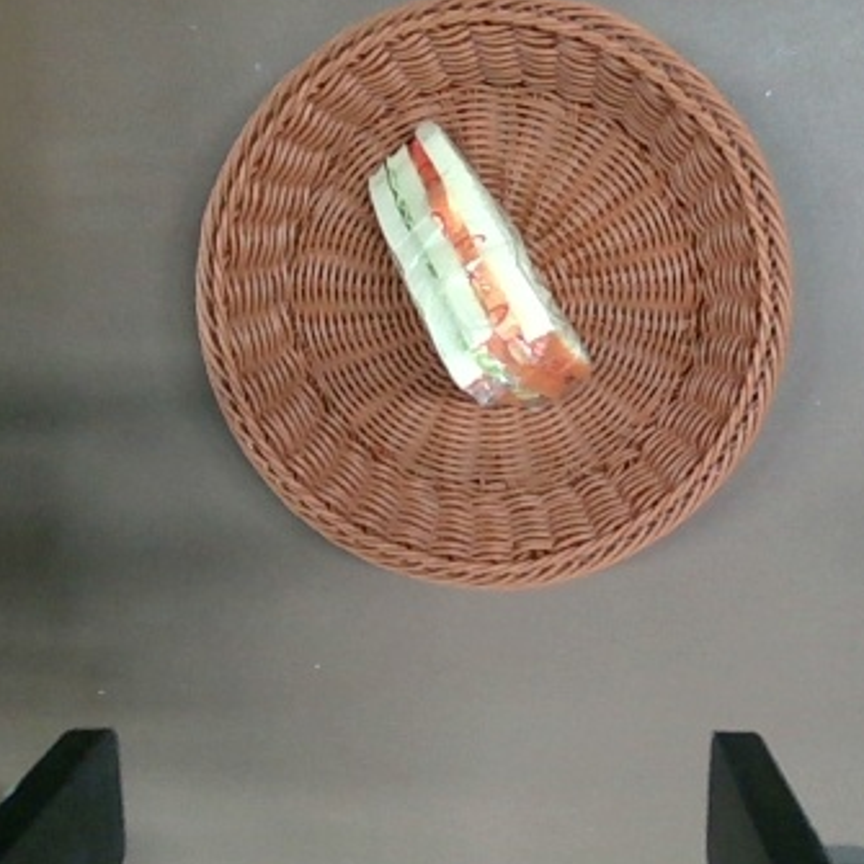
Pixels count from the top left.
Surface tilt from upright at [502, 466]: 88 degrees
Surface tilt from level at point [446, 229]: 45 degrees
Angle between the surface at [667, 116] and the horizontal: 65 degrees
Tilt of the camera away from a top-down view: 14 degrees
